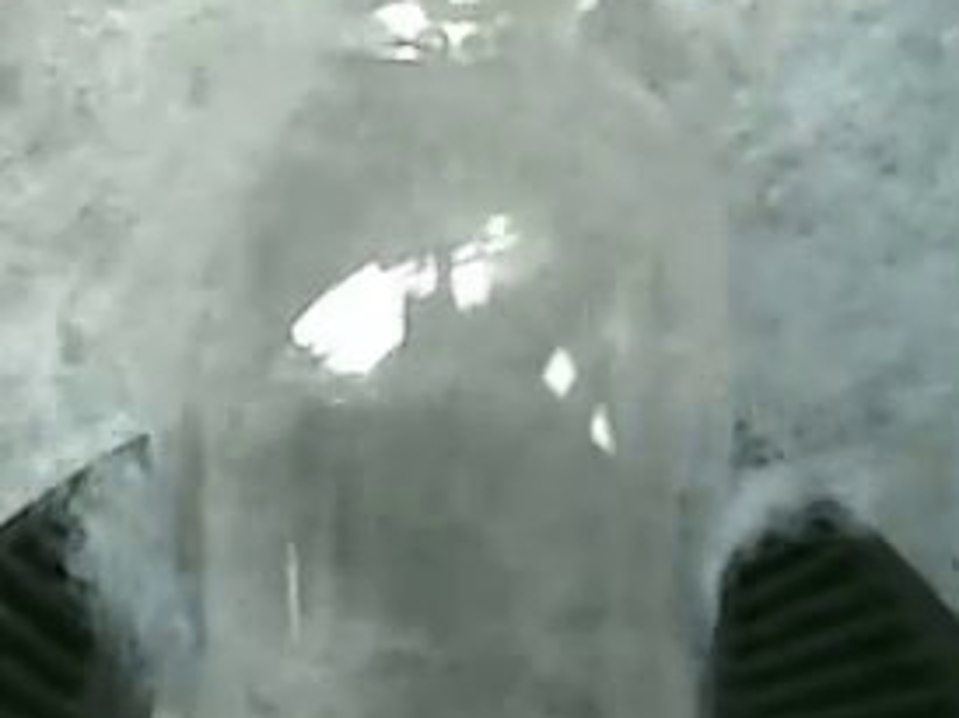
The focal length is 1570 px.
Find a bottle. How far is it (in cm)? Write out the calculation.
Position in the image: (442, 453)
Edges: (173, 432), (726, 432)
Apparent size = 726 − 173 = 553 px
Physical size ≈ 4.5 cm
Distance = focal length × physical size / apparent size = 1570 × 4.5 / 553 = 12.8 cm
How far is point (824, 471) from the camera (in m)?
0.136
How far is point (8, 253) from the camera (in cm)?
12.9
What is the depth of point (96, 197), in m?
0.127
